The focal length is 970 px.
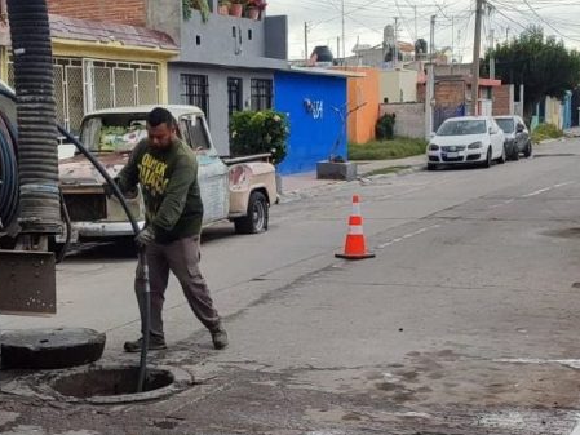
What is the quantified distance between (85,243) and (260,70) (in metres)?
14.1

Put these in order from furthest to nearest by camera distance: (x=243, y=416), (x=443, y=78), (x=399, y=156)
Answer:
(x=443, y=78) → (x=399, y=156) → (x=243, y=416)

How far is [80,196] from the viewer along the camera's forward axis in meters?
11.6

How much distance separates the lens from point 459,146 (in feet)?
94.1

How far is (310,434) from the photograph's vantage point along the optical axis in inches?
208

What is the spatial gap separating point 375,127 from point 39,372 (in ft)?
116

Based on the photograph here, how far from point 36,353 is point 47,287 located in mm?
1080

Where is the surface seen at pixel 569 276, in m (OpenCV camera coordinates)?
(2.90, 0.62, 10.39)

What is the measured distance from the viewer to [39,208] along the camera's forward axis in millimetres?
5738

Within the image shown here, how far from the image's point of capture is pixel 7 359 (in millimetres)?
6541

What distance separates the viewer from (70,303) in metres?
9.23

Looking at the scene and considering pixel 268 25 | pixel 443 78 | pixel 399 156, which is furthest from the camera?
pixel 443 78

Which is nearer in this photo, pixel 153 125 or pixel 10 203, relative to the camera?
pixel 10 203

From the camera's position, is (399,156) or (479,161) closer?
(479,161)

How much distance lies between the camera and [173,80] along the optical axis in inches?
884

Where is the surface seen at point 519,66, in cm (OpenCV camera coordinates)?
(1378, -910, 5944)

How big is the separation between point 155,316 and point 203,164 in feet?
18.5

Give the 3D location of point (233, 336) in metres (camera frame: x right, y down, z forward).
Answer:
(-0.46, 0.95, 7.76)

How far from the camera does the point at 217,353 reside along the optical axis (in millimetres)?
7185

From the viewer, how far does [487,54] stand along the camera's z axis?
61.6m

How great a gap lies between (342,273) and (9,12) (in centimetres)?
588

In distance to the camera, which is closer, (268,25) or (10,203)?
(10,203)

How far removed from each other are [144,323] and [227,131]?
18.6 m
